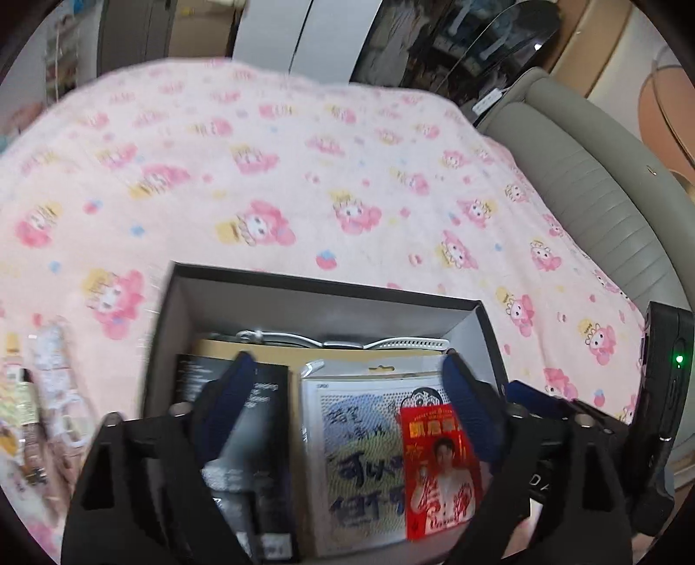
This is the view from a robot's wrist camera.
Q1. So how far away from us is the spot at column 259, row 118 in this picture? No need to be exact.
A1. 47 centimetres

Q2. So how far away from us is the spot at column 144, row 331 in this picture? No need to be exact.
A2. 20 centimetres

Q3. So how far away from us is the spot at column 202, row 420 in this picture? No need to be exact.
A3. 6 centimetres

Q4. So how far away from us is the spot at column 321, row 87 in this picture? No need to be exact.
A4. 66 centimetres

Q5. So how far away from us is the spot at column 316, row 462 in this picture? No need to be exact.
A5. 17 centimetres

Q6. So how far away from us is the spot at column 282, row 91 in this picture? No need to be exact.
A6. 58 centimetres

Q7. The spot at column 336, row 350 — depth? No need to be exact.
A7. 25 centimetres

